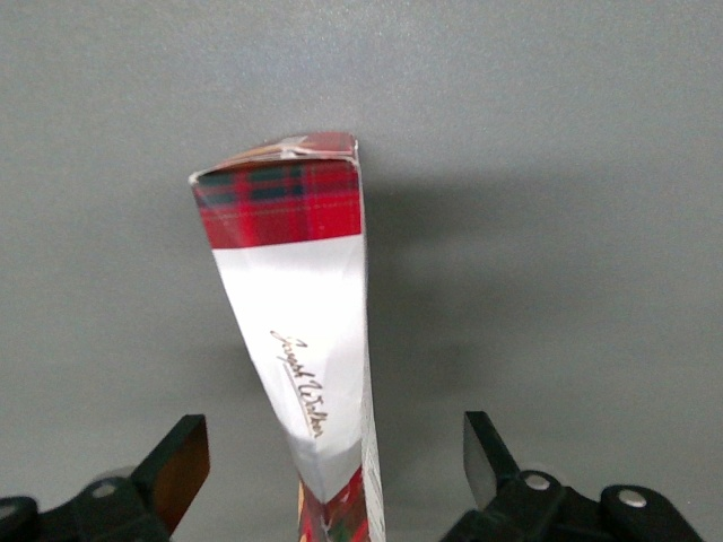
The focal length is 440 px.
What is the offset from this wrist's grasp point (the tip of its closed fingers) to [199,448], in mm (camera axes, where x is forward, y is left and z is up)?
(-22, 41, -3)

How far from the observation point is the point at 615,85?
0.633 ft

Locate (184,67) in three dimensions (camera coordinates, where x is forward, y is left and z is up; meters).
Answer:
(0.191, 0.079, 0.092)

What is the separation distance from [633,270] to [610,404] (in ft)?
0.27

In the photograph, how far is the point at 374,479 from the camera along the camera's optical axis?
0.20 m

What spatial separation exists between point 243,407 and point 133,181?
0.441 ft

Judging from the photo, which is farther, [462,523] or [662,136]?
[662,136]

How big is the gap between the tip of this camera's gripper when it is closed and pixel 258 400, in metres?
0.10

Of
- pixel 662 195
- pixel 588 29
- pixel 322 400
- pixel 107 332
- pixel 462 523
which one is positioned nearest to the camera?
pixel 462 523

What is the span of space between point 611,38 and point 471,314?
139 mm

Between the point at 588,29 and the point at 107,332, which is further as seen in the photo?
the point at 107,332

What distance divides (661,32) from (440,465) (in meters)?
0.25

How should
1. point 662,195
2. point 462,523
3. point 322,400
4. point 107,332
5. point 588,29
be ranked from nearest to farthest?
point 462,523 < point 322,400 < point 588,29 < point 662,195 < point 107,332

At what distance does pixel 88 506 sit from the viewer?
98mm

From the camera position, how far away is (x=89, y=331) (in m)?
0.23

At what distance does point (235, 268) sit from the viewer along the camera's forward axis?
117mm

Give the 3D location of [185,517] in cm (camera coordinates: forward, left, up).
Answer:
(28.1, 11.6, -15.6)

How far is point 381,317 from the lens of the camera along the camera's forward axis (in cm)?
23.3

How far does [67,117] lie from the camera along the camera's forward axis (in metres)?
0.20

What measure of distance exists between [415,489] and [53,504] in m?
0.23

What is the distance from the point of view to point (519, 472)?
0.11 metres

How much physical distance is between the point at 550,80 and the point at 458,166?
5.3 centimetres

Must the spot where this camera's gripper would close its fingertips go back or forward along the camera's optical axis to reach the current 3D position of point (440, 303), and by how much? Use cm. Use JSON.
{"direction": "forward", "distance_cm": 6.6}

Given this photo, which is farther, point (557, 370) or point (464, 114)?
point (557, 370)

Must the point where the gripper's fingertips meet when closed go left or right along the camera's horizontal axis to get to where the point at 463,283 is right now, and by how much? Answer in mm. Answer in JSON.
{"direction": "right", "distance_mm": 63}

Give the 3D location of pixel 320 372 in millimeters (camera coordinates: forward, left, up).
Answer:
(126, 13, -27)

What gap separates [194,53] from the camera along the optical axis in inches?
7.44
